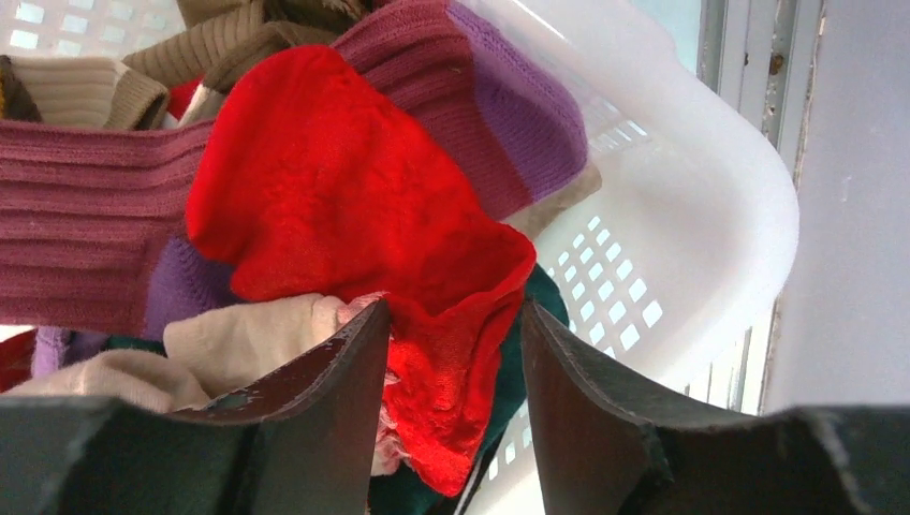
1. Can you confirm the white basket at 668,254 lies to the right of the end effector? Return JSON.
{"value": true}
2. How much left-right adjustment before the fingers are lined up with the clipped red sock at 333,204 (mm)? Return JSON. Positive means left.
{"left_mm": 37}
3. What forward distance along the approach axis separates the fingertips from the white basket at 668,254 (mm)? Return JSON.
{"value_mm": 11}
